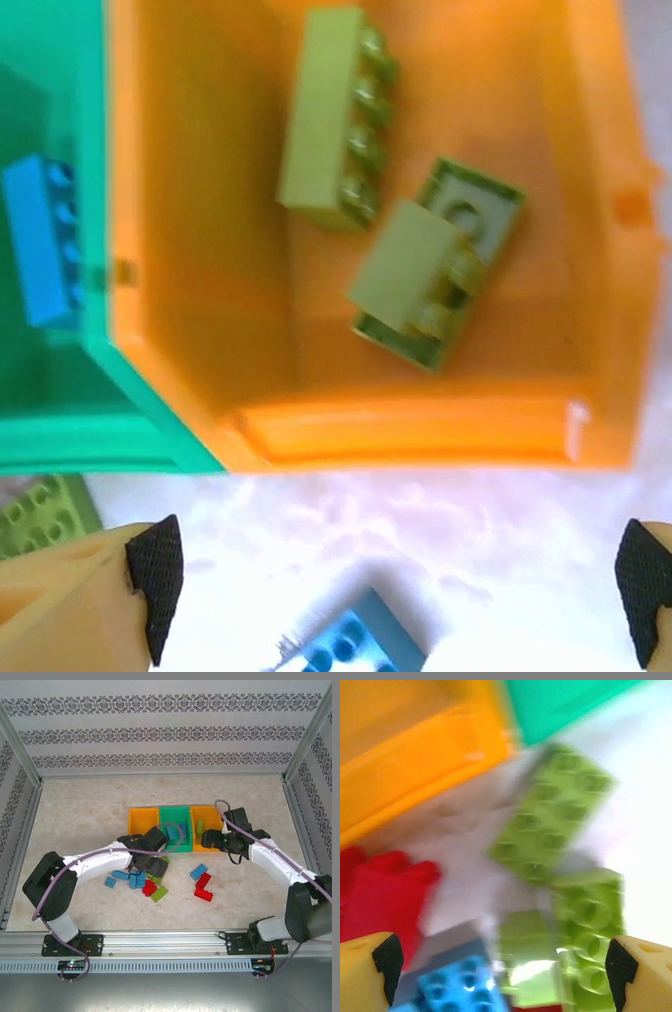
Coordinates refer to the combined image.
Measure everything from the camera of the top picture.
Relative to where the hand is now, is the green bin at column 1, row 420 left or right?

Left.

